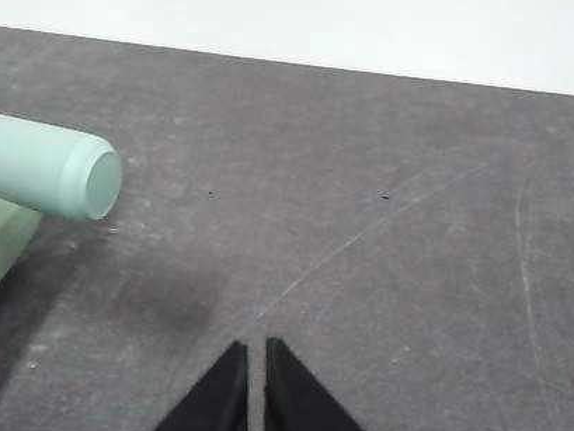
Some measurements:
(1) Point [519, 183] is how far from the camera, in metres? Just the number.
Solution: 0.515
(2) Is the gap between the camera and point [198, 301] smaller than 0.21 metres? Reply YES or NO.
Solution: NO
